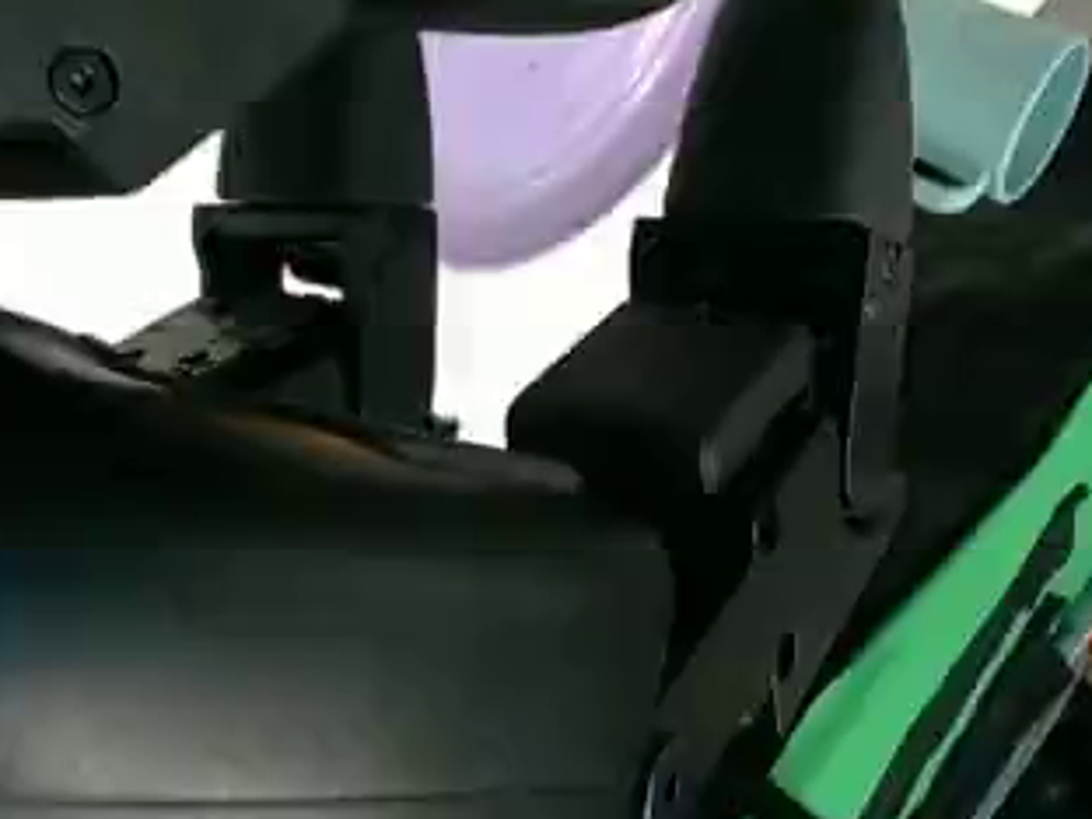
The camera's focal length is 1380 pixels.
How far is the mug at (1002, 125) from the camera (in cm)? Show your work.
Actual size: about 7.9 cm
Opposite edges: (994, 9), (1008, 201)
Size in pixels = sqrt((1008 - 994)^2 + (201 - 9)^2) = 193 px
Depth = focal length * actual size / size in pixels = 1380 * 7.9 / 193 = 56.5 cm
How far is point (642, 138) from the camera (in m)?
0.446
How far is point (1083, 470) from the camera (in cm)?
109.0
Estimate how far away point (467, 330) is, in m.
0.445
